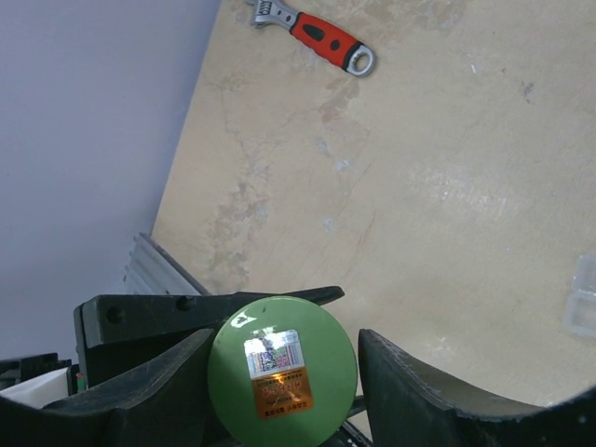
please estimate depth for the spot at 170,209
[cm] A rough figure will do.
68 cm or so.
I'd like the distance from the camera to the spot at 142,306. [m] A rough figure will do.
About 0.19 m.
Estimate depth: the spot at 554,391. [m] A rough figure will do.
It's roughly 0.32 m from the lens.
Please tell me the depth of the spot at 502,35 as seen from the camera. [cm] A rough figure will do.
I'd estimate 36 cm.
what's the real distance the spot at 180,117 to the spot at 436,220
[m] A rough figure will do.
Approximately 0.47 m.
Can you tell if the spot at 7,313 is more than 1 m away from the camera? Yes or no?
No.
